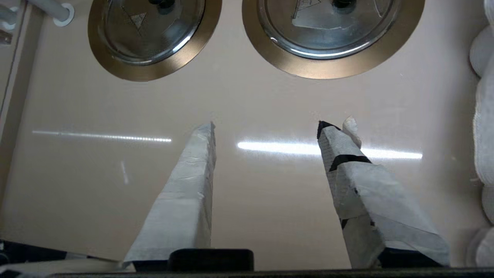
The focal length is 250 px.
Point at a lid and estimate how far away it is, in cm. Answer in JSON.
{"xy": [321, 29], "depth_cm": 43.4}
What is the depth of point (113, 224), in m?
0.466
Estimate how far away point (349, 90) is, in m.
0.414
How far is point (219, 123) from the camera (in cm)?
44.9
